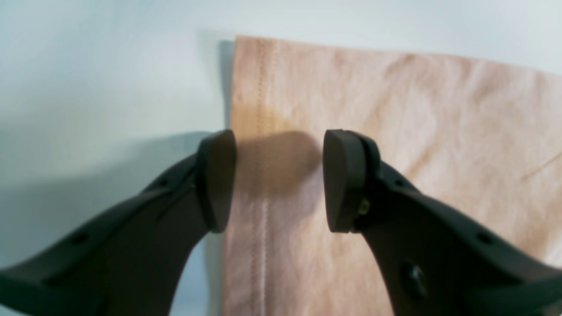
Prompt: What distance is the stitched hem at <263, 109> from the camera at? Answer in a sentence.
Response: The camera is separated from the stitched hem at <263, 109> by 12.9 cm.

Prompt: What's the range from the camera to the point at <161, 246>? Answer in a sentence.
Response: The image puts the point at <161, 246> at a depth of 7.1 cm.

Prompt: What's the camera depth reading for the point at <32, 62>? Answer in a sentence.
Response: The point at <32, 62> has a depth from the camera of 12.2 cm.

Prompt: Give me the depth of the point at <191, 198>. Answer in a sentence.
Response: From where the picture was taken, the point at <191, 198> is about 8.0 cm away.

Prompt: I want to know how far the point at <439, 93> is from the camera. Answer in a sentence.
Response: The estimated depth of the point at <439, 93> from the camera is 14.1 cm.

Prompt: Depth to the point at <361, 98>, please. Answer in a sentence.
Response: Looking through the camera, the point at <361, 98> is about 13.6 cm away.

